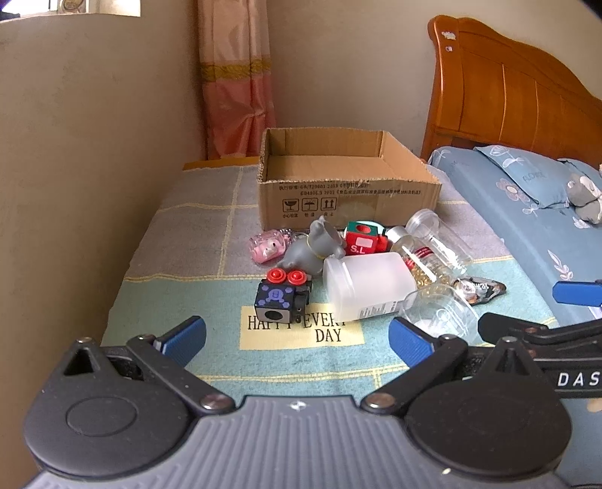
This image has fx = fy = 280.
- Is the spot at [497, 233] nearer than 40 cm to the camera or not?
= Nope.
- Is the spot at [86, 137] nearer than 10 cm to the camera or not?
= Nope.
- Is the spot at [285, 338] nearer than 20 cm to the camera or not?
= Nope.
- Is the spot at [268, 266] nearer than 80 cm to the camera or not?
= Yep.
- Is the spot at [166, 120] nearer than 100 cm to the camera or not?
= Yep.
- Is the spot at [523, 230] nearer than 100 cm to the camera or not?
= Yep.
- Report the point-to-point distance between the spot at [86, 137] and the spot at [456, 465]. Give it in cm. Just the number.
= 47
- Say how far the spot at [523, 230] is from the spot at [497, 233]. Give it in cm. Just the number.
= 9
